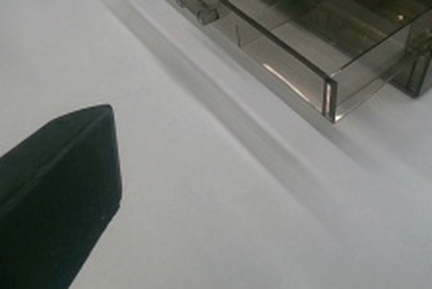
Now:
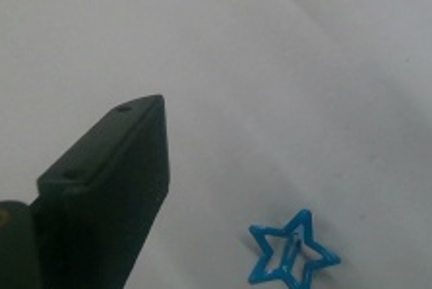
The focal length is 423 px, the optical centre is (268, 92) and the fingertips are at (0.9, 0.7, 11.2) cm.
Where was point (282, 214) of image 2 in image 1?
out of view
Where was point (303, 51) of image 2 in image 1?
[309, 249]
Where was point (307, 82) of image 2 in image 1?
[313, 279]
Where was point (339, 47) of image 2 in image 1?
[342, 244]
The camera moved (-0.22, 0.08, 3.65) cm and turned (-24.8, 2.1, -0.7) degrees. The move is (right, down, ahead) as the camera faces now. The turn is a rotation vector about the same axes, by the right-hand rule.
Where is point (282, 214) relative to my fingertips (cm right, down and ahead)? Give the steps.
In image 1: out of view, so can't triangulate
Depth by eye: about 15.3 cm
Right of the camera = (x - centre x) * depth / focal length = (282 - 268) * 15.3 / 423 = 0.5 cm
Down from the camera = (y - centre y) * depth / focal length = (214 - 92) * 15.3 / 423 = 4.4 cm
Offset = (right, down, depth) - fingertips = (0.5, 4.4, 15.3) - (0.9, 0.7, 11.2) = (-0.4, 3.7, 4.1) cm
Is that point where the fingertips would close? no
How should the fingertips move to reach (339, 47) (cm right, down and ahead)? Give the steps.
In image 1: (342, 244)
Lens distortion: small
Corrected for the turn = (342, 244) rotated by (24.8, -2.1, 0.7) degrees = (322, 55)
Parallax in x = 322 - 339 = -17 px
Pixels from centre = 322 - 268 = 54 px
Depth = (focal length * move right - pixels from centre * move ahead) / parallax = (423 * (-0.22) - 54 * 3.65) / (-17) = (-93.06 - 197.1) / (-17) = -290.16 / (-17) = 17.1 cm
Right of the camera = (x - centre x) * depth / focal length = (339 - 268) * 17.1 / 423 = 2.9 cm
Down from the camera = (y - centre y) * depth / focal length = (47 - 92) * 17.1 / 423 = -1.8 cm
Offset = (right, down, depth) - fingertips = (2.9, -1.8, 17.1) - (0.9, 0.7, 11.2) = (2.0, -2.5, 5.9) cm
Is that point where the fingertips would close? no
